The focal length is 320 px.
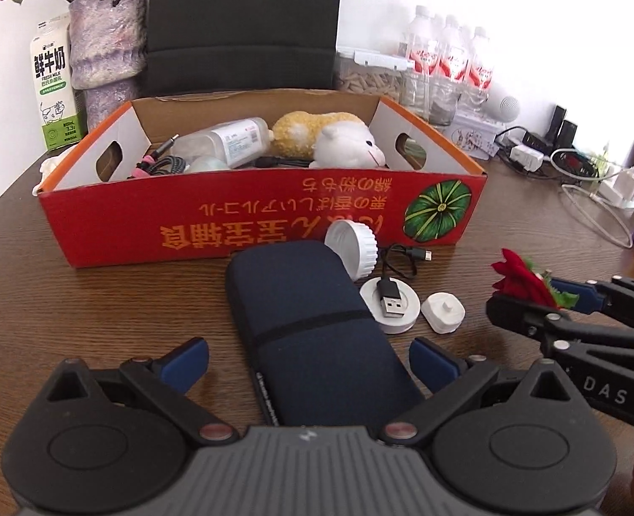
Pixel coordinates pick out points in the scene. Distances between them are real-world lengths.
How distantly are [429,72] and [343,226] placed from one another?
40.2 cm

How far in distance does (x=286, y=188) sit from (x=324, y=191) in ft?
0.081

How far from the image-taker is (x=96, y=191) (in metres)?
0.154

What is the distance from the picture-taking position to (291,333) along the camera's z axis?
0.146 meters

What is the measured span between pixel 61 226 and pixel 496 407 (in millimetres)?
248

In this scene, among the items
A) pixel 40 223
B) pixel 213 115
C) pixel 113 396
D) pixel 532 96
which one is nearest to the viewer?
pixel 113 396

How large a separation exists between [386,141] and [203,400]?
1.120 ft

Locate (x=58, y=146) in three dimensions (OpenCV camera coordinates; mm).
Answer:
(-433, -191, 371)

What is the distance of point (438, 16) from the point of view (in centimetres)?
39.5

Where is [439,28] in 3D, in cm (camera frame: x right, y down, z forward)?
(21.0, -38.8, 39.9)

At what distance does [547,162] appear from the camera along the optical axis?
1.644 feet

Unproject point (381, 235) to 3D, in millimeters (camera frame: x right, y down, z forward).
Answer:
(48, -17, 234)

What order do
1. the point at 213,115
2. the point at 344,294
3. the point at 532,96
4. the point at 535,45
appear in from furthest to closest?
the point at 532,96, the point at 535,45, the point at 213,115, the point at 344,294

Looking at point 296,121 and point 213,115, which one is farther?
point 213,115

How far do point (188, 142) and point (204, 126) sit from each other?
0.121 m

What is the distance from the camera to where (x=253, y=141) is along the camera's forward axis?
289 mm

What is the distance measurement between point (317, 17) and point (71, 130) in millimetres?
418

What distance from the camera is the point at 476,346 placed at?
7.22 inches

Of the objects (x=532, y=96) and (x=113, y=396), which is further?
(x=532, y=96)

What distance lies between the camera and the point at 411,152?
1.052 ft

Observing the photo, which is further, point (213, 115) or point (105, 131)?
point (213, 115)

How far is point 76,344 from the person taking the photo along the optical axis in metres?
0.149

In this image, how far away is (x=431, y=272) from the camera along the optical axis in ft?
0.762
